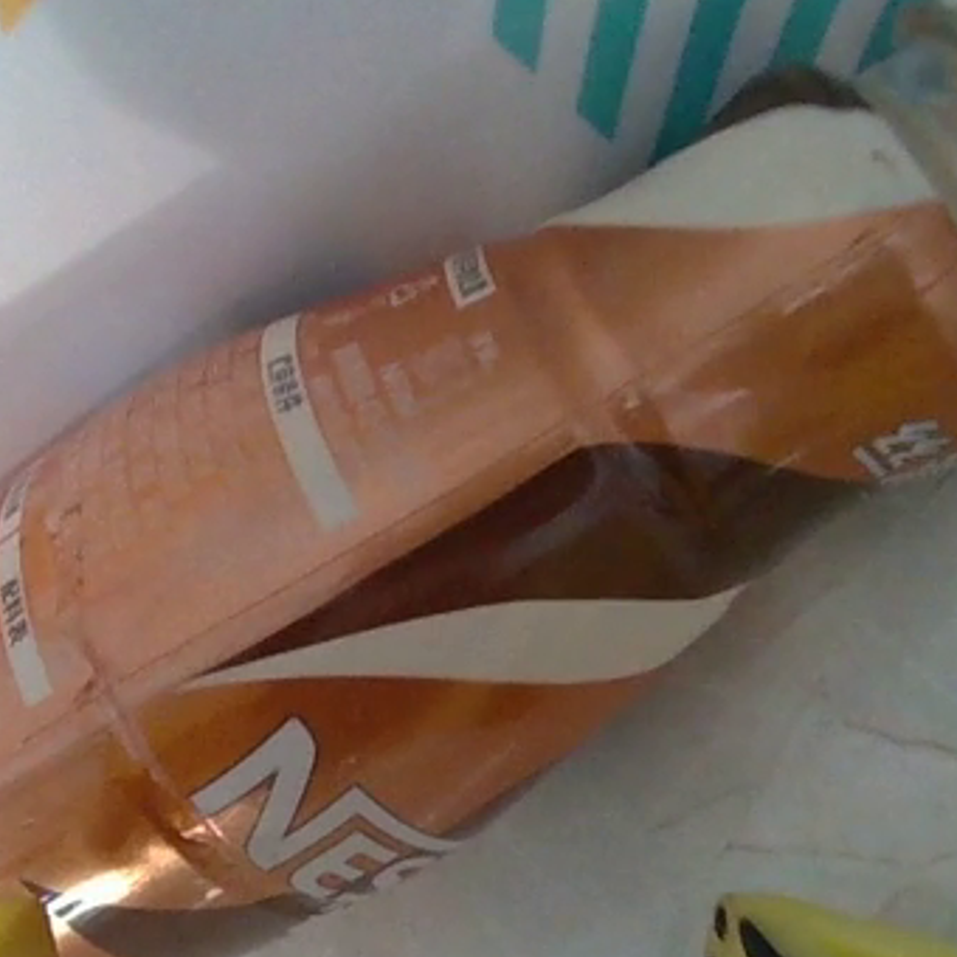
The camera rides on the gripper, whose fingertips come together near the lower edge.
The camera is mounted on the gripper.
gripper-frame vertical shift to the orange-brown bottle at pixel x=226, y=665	2.4 cm up.
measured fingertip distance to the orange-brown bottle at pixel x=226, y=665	2.8 cm.
